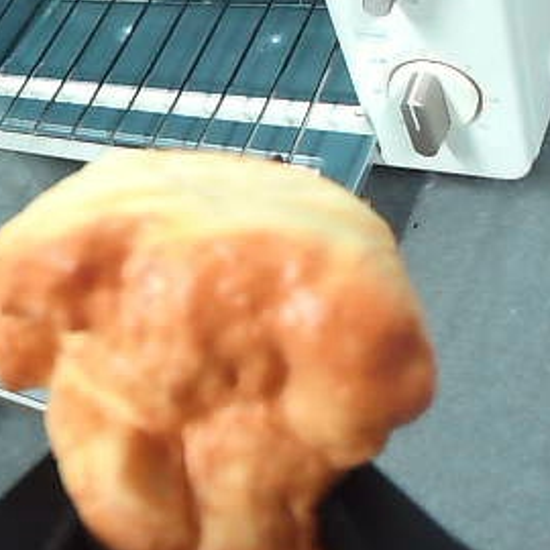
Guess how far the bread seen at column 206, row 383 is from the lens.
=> Approx. 83 mm.
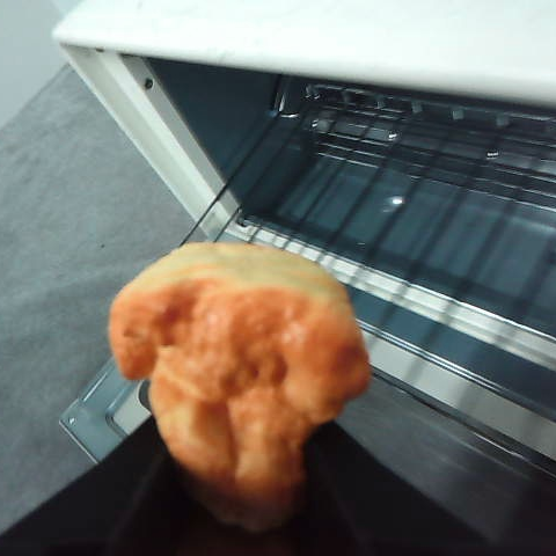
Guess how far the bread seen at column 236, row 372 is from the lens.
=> Approx. 83 mm.
